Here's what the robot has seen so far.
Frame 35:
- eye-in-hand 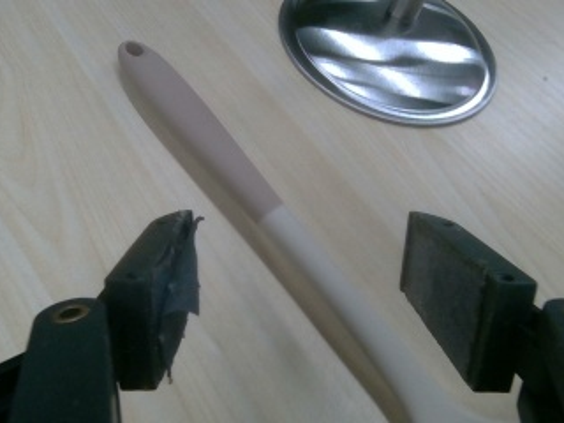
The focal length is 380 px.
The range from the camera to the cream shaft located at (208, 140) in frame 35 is 0.18 metres.
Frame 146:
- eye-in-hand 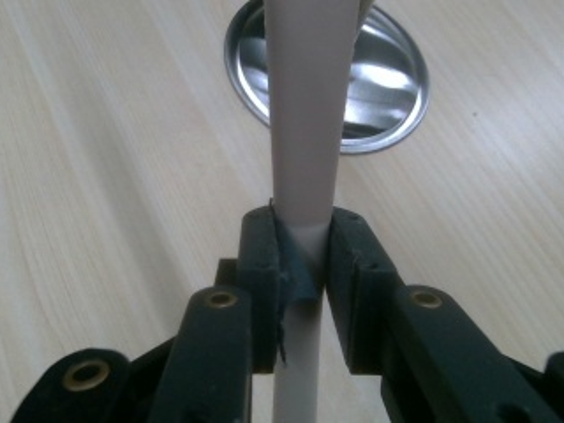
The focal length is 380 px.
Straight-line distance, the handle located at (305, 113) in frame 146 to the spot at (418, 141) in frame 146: 0.22 metres.
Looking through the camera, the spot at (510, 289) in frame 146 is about 0.24 metres away.
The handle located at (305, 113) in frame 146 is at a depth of 0.07 metres.
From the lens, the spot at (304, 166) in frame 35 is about 0.20 metres away.
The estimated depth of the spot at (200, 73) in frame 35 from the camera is 0.21 metres.
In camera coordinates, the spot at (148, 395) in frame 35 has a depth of 0.13 metres.
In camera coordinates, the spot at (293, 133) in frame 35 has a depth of 0.20 metres.
